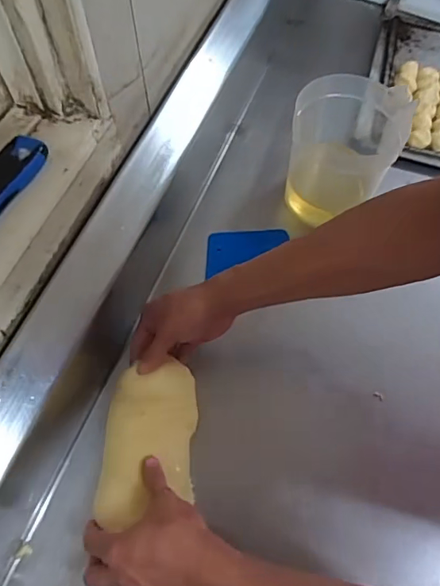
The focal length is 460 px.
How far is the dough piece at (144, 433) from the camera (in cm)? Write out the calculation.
Opposite edges: (133, 366), (124, 530)
Actual size ~ 16.8 cm
Size in the image = sqrt((133 - 124)**2 + (530 - 366)**2) = 164 px
Depth = focal length * actual size / size in the image = 460 * 16.8 / 164 = 47.1 cm
